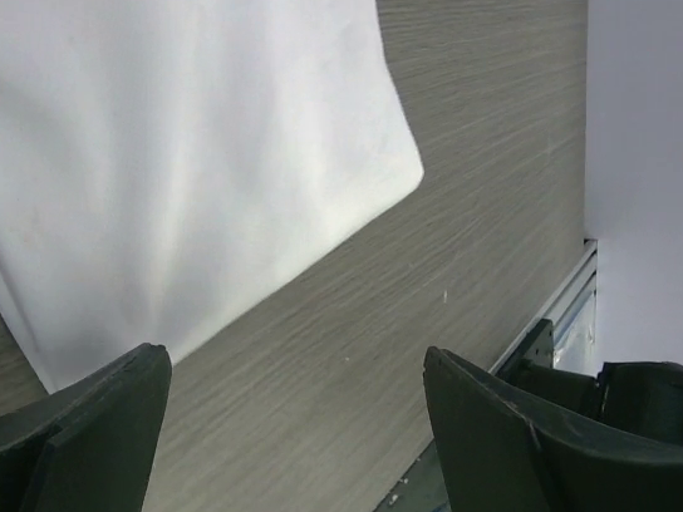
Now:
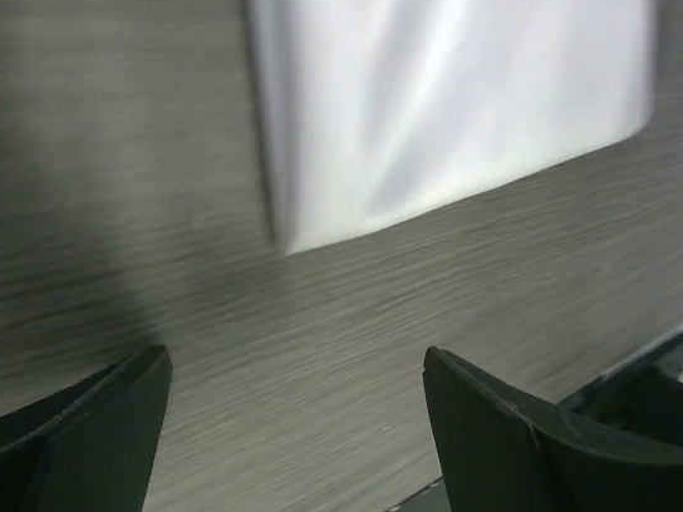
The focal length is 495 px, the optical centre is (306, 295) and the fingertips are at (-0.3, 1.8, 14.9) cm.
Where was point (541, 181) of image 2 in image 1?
[345, 249]
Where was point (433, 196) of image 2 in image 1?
[216, 319]
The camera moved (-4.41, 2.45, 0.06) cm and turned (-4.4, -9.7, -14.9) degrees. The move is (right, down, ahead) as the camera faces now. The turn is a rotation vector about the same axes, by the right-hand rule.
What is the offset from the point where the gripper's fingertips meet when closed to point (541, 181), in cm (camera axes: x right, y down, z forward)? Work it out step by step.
Same point in image 1: (345, 249)
Lens distortion: small
With the camera's turn undone = (345, 249) rotated by (4.4, 9.7, 14.9) degrees = (447, 232)
Parallax in x = 447 - 541 = -94 px
Pixels from centre = 447 - 306 = 141 px
Depth = (focal length × move right - pixels from centre × move ahead) / parallax = (495 × (-4.41) - 141 × 0.06) / (-94) = (-2182.95 - 8.46) / (-94) = -2191.41 / (-94) = 23.3 cm
Right of the camera = (x - centre x) × depth / focal length = (541 - 306) × 23.3 / 495 = 11.1 cm
Down from the camera = (y - centre y) × depth / focal length = (181 - 295) × 23.3 / 495 = -5.4 cm
From the fingertips = (right, down, depth) - fingertips = (11.1, -5.4, 23.3) - (-0.3, 1.8, 14.9) = (11.4, -7.2, 8.4) cm
Between the fingers? no
